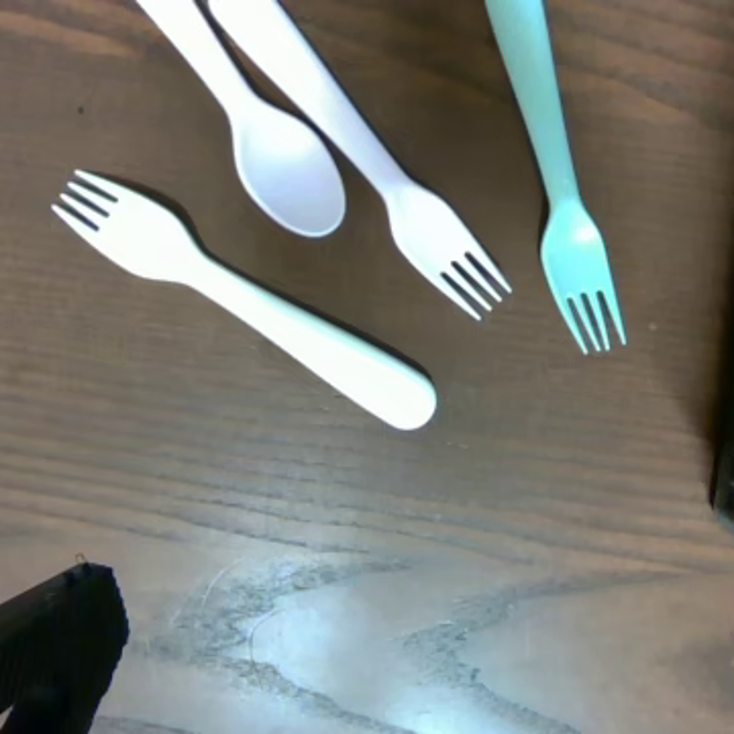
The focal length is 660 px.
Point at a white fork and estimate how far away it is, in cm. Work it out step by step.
Location: (125, 225)
Edge pixels: (68, 189), (427, 420)
Apparent size = √((427 - 68)² + (420 - 189)²) = 427 px
True size ≈ 15.8 cm
Distance from the camera = focal length × true size / apparent size = 660 × 15.8 / 427 = 24.4 cm
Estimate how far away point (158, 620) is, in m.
0.248
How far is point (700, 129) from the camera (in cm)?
26.7
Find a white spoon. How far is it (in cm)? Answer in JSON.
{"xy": [288, 172], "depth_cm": 24.8}
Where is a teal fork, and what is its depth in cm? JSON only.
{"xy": [573, 255], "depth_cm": 25.7}
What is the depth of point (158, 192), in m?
0.247
